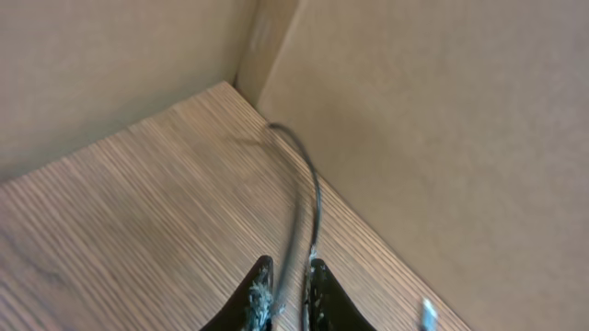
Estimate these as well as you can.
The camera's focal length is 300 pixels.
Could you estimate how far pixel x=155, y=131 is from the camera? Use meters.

about 0.327 meters

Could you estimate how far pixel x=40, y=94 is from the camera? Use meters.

about 0.226 meters

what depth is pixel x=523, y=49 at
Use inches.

about 7.4 inches

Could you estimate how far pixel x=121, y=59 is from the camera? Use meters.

about 0.255 meters

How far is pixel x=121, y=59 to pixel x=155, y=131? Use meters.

about 0.091 meters

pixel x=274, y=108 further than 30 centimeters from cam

yes

